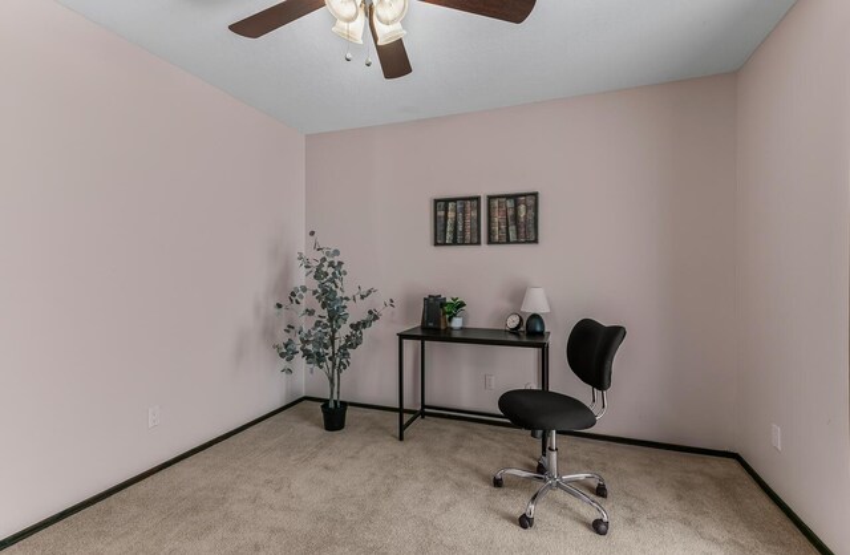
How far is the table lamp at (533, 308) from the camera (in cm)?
282.2
